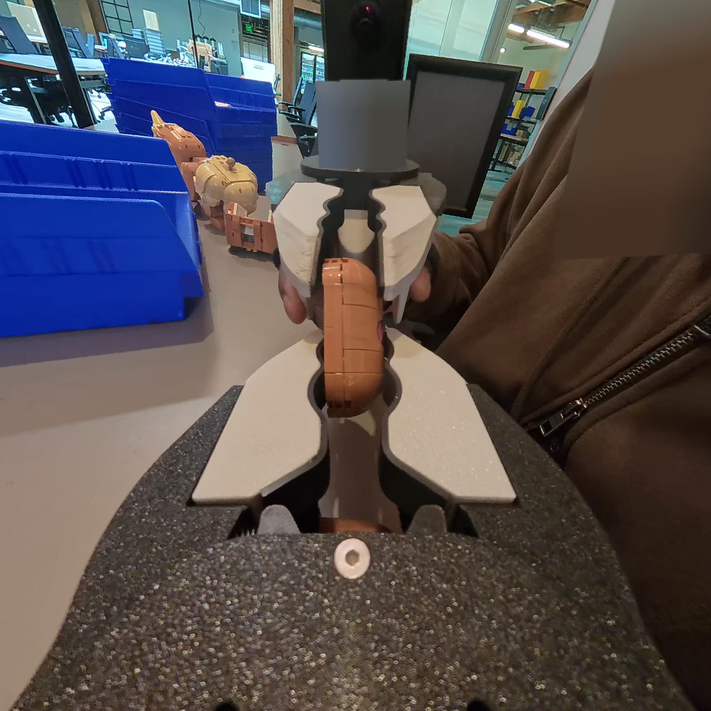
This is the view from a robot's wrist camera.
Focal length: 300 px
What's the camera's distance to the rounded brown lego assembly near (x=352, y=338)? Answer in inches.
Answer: Around 4.1in
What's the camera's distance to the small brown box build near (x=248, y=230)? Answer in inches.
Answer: Around 13.8in
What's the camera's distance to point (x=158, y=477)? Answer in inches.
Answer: Around 2.6in
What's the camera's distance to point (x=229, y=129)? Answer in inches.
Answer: Around 24.8in
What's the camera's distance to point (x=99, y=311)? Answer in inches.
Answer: Around 9.0in
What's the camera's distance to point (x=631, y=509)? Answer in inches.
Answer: Around 5.9in
